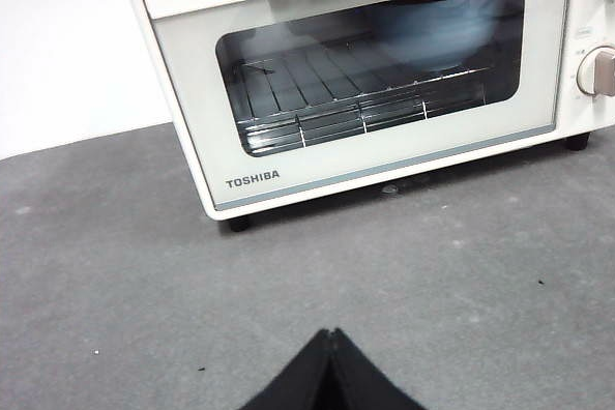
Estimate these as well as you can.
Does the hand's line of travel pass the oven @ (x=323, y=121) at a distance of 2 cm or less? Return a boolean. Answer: False
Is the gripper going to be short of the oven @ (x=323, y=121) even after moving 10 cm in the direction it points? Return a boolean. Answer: True
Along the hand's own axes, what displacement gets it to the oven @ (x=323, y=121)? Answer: Left: 0.6 cm, up: 3.7 cm and forward: 25.9 cm
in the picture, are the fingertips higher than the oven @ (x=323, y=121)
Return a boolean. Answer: False
